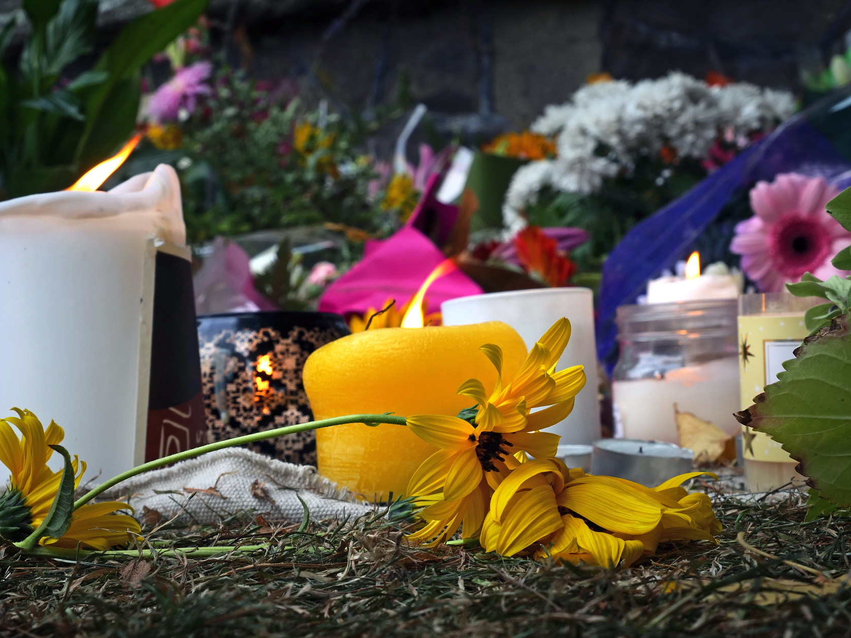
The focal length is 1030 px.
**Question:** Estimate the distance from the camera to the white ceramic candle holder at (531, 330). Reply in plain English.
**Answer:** Its depth is about 17.5 inches.

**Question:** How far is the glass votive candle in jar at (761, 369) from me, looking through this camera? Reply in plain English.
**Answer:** The glass votive candle in jar at (761, 369) sits about 15.0 inches away.

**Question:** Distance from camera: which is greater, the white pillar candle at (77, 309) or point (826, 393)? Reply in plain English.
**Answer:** The white pillar candle at (77, 309) is the farther one.

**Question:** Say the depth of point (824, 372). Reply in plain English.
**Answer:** It's 11.8 inches away.

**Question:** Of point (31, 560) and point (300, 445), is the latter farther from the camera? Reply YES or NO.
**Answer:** YES.

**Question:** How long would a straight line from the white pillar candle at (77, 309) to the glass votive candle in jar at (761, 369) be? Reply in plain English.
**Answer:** It comes to 10.1 inches.

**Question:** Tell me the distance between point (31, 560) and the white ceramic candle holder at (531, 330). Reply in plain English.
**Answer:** About 8.9 inches.

